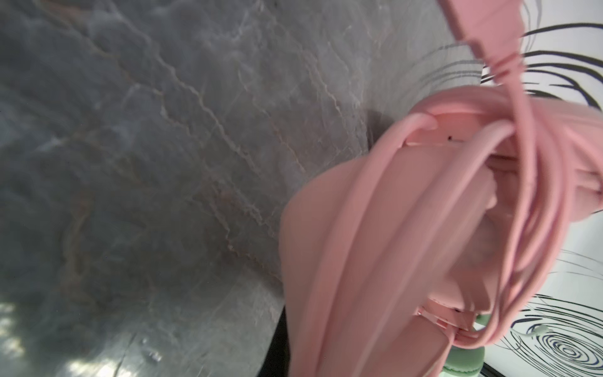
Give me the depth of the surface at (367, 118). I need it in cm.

13.3 centimetres or so.

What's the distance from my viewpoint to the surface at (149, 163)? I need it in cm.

It's about 6.4 centimetres away.

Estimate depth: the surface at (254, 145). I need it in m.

Maybe 0.086 metres.

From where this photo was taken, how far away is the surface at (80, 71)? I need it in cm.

I'd say 5.1 centimetres.

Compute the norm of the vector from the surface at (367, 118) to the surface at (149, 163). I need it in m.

0.118 metres

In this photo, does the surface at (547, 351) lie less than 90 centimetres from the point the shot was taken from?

Yes

